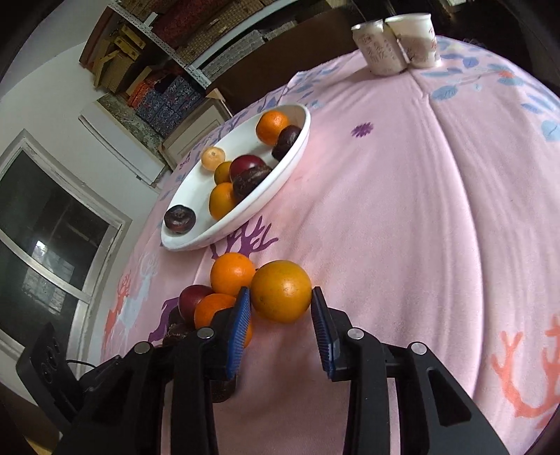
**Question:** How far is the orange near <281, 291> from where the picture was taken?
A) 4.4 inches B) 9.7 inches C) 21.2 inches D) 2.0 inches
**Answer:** A

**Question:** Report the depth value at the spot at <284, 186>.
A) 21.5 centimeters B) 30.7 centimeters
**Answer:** A

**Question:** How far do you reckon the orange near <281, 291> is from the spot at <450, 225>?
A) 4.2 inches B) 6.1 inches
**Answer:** A

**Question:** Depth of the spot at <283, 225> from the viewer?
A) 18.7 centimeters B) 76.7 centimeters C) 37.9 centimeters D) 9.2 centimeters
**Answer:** A

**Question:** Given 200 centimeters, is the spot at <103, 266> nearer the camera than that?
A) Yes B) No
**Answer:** A

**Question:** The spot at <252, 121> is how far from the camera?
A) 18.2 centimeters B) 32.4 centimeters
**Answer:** B

